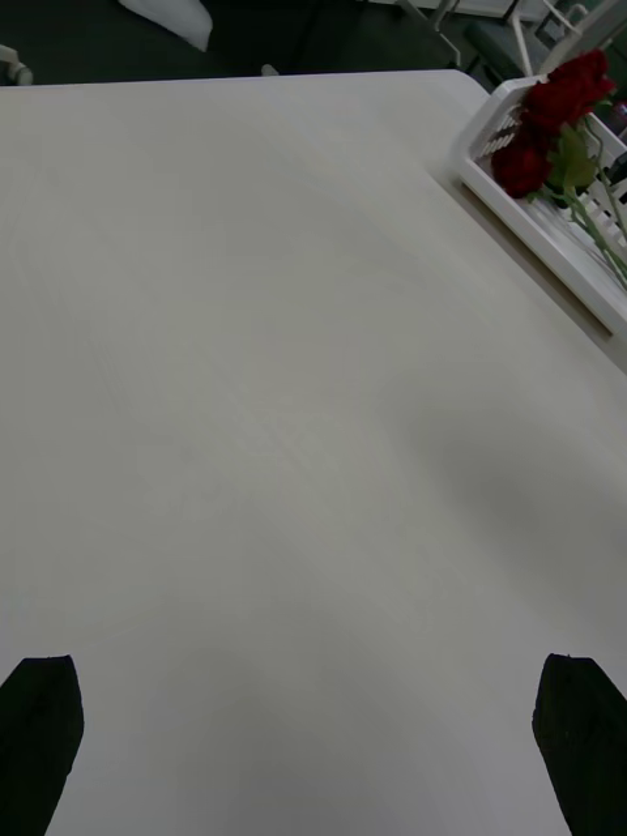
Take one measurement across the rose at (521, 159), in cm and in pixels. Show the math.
True span ≈ 7.3 cm
Endpoints: (507, 145), (543, 181)
Span in the image = sqrt((543 - 507)^2 + (181 - 145)^2) = 51 px
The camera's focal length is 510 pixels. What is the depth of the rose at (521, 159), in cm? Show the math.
Distance from the camera = focal length * true span / span in the image = 510 * 7.3 / 51 = 73.0 cm
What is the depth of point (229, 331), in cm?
38.4
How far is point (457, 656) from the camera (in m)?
0.337
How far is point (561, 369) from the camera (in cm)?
58.0
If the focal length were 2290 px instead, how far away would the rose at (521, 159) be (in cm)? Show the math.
Distance from the camera = focal length * true span / span in the image = 2290 * 7.3 / 51 = 327.8 cm
